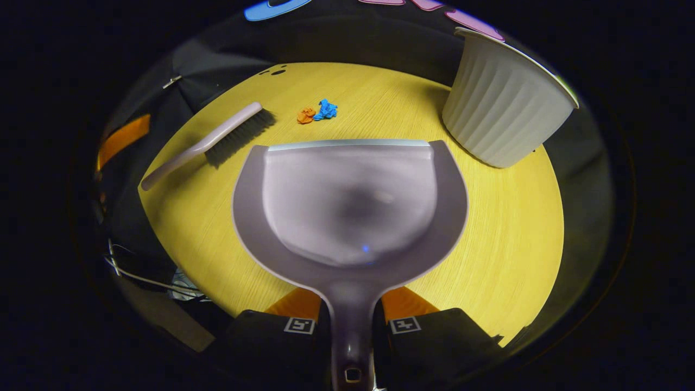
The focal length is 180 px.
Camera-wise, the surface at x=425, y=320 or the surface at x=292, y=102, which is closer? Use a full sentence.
Comparing how far the surface at x=425, y=320 and the surface at x=292, y=102 are from the camera, the nearer is the surface at x=425, y=320.

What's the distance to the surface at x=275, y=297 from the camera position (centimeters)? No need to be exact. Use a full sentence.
In this image, the depth of the surface at x=275, y=297 is roughly 15 centimeters.

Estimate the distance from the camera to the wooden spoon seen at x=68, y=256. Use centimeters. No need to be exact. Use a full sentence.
There isn't a wooden spoon in this view.

